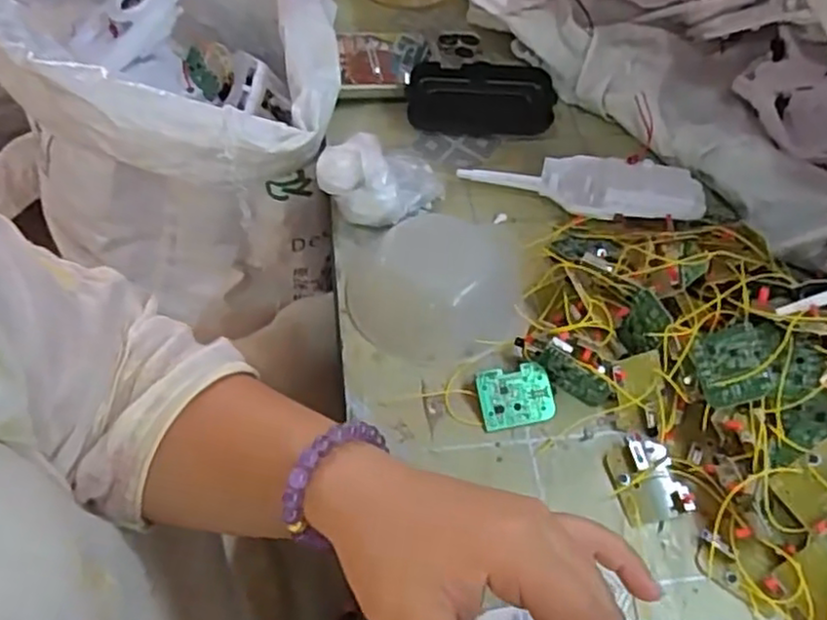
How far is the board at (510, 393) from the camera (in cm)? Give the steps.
Edges: (478, 403), (552, 388)
Actual size ≈ 4.3 cm
Size in pixels = √((552 − 478)² + (403 − 388)²) = 76 px
Focal length ≈ 680 px
Distance from the camera = focal length × actual size ÷ size in pixels = 680 × 4.3 ÷ 76 = 38.5 cm
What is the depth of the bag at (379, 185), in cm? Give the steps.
Edges: (317, 183), (441, 183)
Actual size ≈ 8.3 cm
Size in pixels = 441 − 317 = 124 px
Distance from the camera = focal length × actual size ÷ size in pixels = 680 × 8.3 ÷ 124 = 45.5 cm
